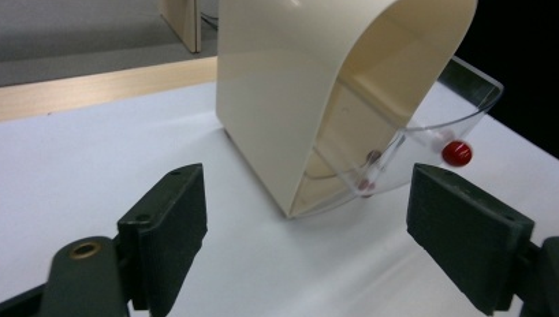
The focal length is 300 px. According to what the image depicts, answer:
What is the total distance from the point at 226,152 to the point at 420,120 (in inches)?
8.09

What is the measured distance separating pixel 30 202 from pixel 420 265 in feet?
1.203

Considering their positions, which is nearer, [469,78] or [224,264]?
[469,78]

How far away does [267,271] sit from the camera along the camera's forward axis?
25.9cm

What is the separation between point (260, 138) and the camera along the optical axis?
0.880 ft

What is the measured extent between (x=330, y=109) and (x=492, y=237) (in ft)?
0.423

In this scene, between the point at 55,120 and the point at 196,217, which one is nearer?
the point at 196,217

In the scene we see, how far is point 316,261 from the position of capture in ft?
0.897

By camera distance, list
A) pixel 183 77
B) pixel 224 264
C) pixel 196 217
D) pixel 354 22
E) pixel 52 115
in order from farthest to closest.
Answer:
1. pixel 183 77
2. pixel 52 115
3. pixel 224 264
4. pixel 354 22
5. pixel 196 217

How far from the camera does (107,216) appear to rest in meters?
0.268

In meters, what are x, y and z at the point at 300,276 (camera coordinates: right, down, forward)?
(0.018, 0.105, 0.261)

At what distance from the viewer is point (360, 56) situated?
0.295 m

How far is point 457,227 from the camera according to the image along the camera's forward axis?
7.8 cm

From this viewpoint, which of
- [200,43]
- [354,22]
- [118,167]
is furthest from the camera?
[200,43]

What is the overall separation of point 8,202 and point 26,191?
15 mm

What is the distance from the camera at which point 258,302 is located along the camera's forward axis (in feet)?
0.791

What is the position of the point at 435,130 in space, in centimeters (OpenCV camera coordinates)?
(8.4, -1.5, 15.9)

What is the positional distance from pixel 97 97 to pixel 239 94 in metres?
0.235

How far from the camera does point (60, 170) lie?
29.2 cm

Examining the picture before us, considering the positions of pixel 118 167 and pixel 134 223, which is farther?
pixel 118 167

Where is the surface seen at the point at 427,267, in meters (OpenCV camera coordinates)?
(0.145, 0.107, 0.288)

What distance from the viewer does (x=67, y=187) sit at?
0.920 ft

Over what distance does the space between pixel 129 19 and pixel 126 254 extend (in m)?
2.167
